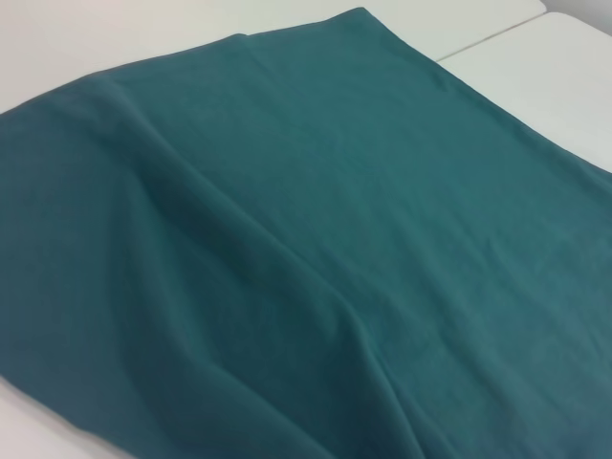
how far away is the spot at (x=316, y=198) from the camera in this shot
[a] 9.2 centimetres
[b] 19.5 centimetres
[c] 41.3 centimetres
c
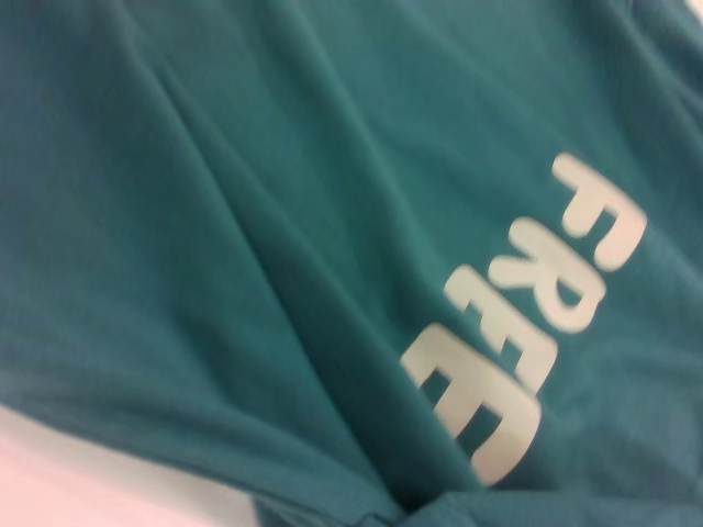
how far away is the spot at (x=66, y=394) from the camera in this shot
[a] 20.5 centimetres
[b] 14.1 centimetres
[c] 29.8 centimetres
a
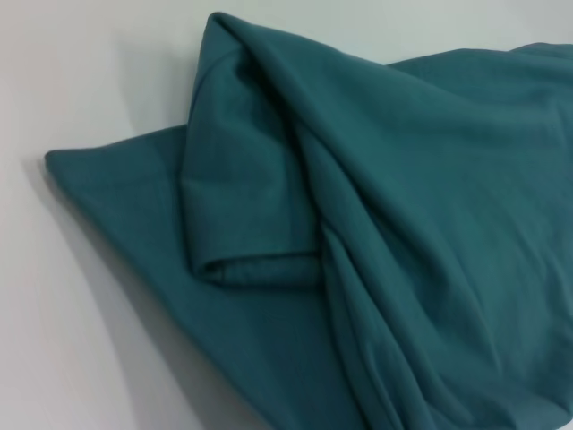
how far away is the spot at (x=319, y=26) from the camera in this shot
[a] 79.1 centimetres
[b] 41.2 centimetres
b
